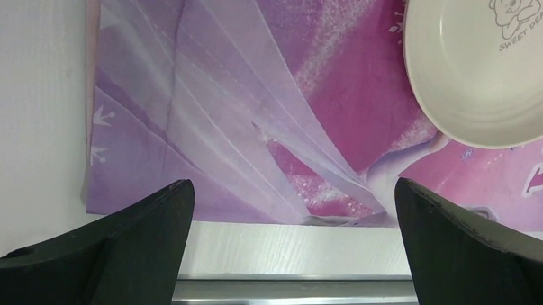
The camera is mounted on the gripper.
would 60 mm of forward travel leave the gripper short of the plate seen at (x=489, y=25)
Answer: yep
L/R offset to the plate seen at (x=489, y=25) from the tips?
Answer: right: 5.5 in
